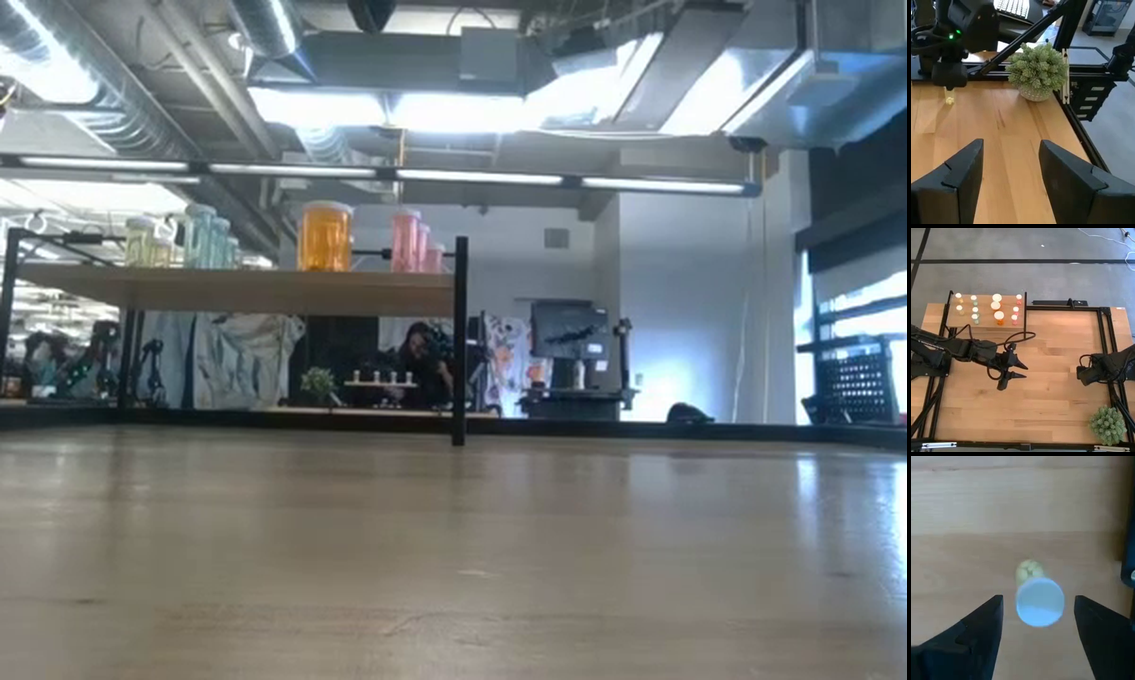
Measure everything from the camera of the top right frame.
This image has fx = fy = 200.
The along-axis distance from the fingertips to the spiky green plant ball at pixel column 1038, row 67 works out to 39.7 centimeters.
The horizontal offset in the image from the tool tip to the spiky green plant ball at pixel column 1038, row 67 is 9.4 centimeters right.
